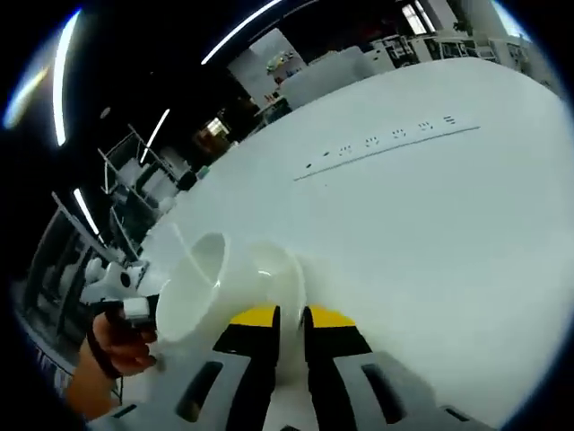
camera depth of pixel (308, 78):
29 inches
camera depth of pixel (186, 292):
6 inches
camera depth of pixel (170, 292):
6 inches
